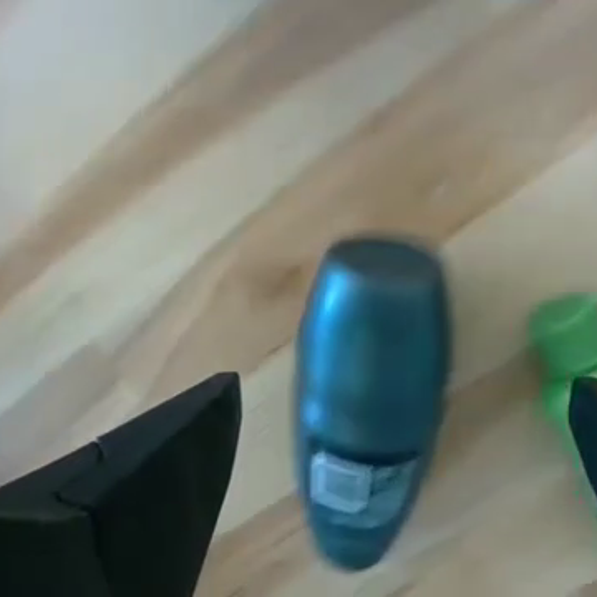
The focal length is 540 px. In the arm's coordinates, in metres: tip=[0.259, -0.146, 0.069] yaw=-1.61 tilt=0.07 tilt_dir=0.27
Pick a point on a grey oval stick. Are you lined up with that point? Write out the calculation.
Grey oval stick: at (367, 395)
Going straight down, the gripper lands at: (400, 347)
Offset right in the image ~ -0.008 m
Offset up in the image ~ -0.013 m
Image right, in the arm's axes = (cos(yaw), sin(yaw)) = (cos(-1.61), sin(-1.61)) = (-0.039, -0.999)
Image up, in the arm's axes = (-sin(yaw), cos(yaw)) = (0.999, -0.039)
Move = offset right * image right + offset up * image up = -0.008 * (-0.039, -0.999) + (-0.013) * (0.999, -0.039) = (-0.013, 0.008) m
Goal = tip + move = (0.259, -0.146) + (-0.013, 0.008) = (0.246, -0.138) m
Distance to move = sqrt((-0.013)**2 + 0.008**2) = 0.015 m
Lined up (within 0.02 m)? 0.015 < 0.02, so yes
